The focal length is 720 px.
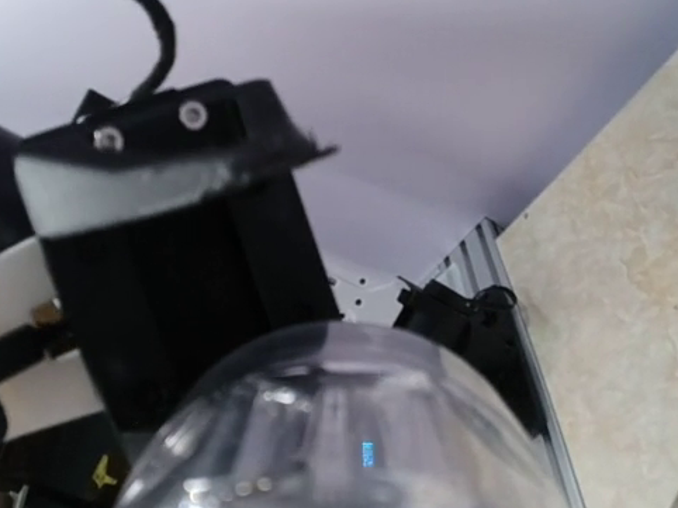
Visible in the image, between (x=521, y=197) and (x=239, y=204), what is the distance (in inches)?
27.99

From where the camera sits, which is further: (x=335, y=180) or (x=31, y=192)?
(x=335, y=180)

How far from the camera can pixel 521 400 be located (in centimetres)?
65.8

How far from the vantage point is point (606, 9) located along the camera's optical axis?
0.71 metres

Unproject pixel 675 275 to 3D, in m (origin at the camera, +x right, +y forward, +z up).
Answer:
(0.280, 0.566, -0.017)

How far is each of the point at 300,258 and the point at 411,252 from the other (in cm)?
71.5

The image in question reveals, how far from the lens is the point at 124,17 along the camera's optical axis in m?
0.70

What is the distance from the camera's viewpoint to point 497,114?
2.562 feet

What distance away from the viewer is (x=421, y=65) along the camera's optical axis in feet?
2.44

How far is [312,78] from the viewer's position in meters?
0.75

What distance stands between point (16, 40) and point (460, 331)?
0.55 m

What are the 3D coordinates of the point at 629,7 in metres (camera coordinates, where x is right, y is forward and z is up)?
(0.306, 0.707, 0.260)

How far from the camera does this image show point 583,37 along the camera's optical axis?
2.384 ft

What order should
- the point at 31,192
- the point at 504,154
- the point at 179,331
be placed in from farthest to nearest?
the point at 504,154
the point at 179,331
the point at 31,192

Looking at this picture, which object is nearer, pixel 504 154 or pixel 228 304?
pixel 228 304

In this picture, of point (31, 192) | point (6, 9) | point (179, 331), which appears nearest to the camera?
point (31, 192)

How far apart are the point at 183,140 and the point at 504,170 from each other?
703mm

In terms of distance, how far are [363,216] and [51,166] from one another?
2.381 ft

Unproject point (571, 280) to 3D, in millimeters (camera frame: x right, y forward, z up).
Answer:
(225, 677, -26)

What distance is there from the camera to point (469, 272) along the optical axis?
33.10 inches

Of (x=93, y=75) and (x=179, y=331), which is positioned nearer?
(x=179, y=331)

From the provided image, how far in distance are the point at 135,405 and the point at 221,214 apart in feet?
0.17

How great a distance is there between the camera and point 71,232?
5.95 inches
